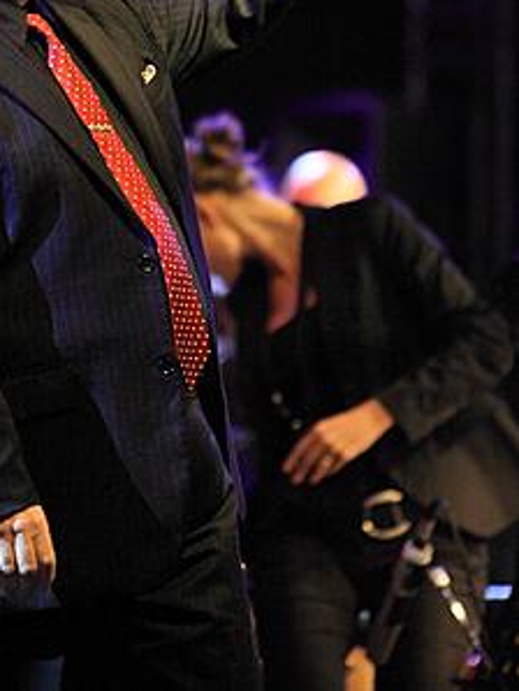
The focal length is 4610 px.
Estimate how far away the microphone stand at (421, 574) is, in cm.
1068.0
